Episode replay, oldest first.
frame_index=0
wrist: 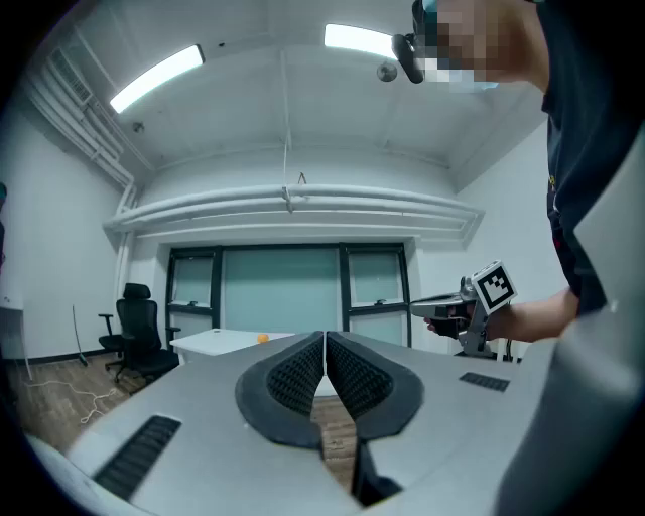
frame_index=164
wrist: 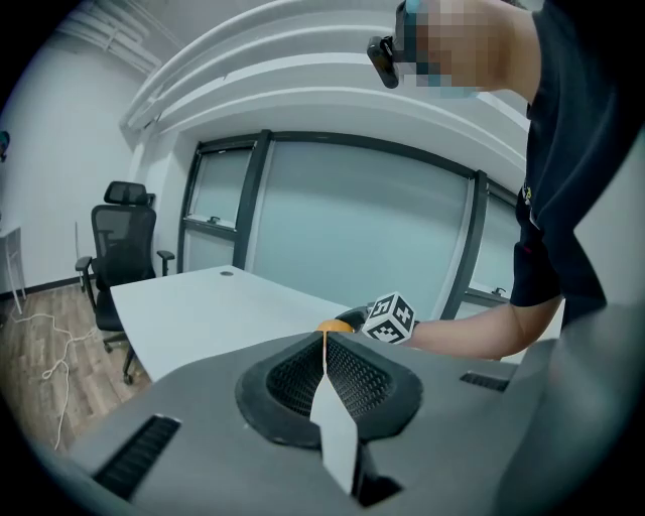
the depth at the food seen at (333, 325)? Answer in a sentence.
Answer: The distance between the lens and the food seen at (333, 325) is 0.38 m.
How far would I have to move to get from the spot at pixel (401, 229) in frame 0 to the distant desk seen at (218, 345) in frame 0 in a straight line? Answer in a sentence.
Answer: As the crow flies, the spot at pixel (401, 229) in frame 0 to the distant desk seen at (218, 345) in frame 0 is 2.30 m.
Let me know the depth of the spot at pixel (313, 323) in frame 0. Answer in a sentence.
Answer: Seen from the camera, the spot at pixel (313, 323) in frame 0 lies at a depth of 1.85 m.
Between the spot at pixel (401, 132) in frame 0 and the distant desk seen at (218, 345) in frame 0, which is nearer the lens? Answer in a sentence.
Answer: Comparing how far the distant desk seen at (218, 345) in frame 0 and the spot at pixel (401, 132) in frame 0 are from the camera, the nearer is the distant desk seen at (218, 345) in frame 0.
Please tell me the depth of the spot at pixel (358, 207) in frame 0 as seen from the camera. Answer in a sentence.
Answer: From the lens, the spot at pixel (358, 207) in frame 0 is about 1.54 m away.
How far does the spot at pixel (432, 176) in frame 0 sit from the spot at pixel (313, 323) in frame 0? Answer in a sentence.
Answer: The vector from the spot at pixel (313, 323) in frame 0 to the spot at pixel (432, 176) in frame 0 has a length of 2.93 m.
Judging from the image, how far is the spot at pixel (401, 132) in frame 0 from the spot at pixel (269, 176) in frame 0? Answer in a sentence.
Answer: Going straight from the spot at pixel (401, 132) in frame 0 to the spot at pixel (269, 176) in frame 0 covers 2.06 m.
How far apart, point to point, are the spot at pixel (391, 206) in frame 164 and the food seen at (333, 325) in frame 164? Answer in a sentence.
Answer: The distance separating the spot at pixel (391, 206) in frame 164 and the food seen at (333, 325) in frame 164 is roughly 0.90 m.
